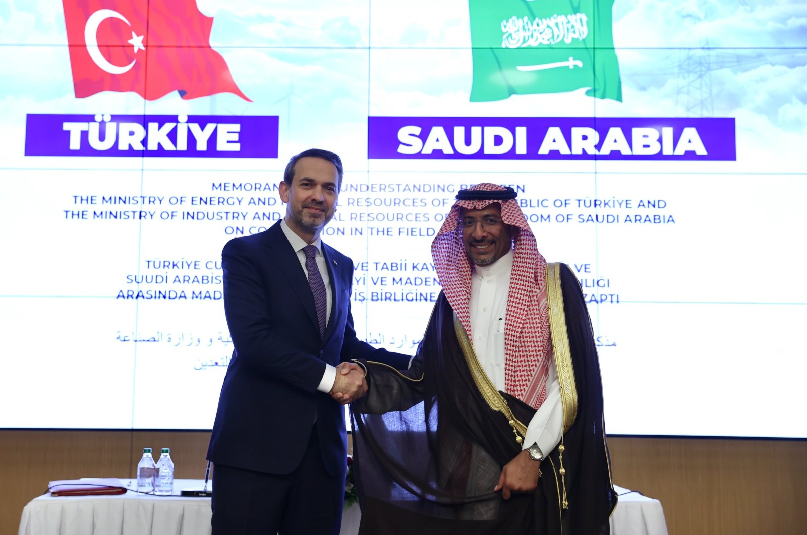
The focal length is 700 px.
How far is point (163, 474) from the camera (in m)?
3.158
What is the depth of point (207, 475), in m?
3.008
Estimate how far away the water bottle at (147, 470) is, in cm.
316.2
